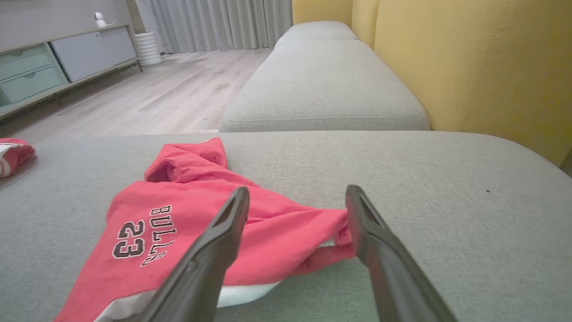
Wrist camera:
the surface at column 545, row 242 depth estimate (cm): 21.8
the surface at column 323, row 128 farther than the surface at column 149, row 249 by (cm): 38.3
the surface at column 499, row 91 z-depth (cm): 47.4
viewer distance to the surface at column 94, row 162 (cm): 41.0
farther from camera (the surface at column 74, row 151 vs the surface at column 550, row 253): surface at column 74, row 151
